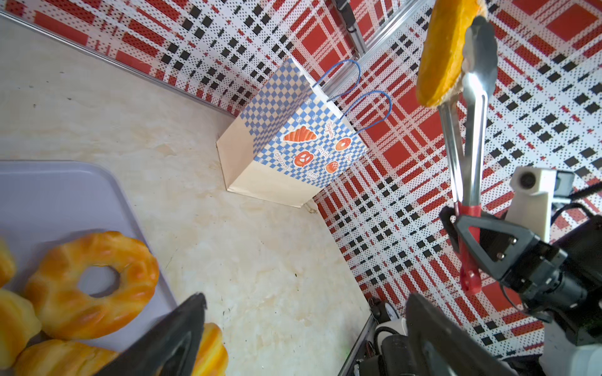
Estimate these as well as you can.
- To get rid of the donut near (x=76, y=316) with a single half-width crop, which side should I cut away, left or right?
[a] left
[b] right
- [a]
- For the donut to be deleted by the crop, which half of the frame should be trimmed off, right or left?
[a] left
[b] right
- [a]
